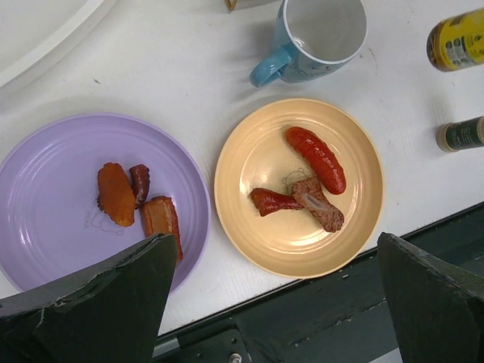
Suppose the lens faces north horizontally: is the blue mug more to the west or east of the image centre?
east

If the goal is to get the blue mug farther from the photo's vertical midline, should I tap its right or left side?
left

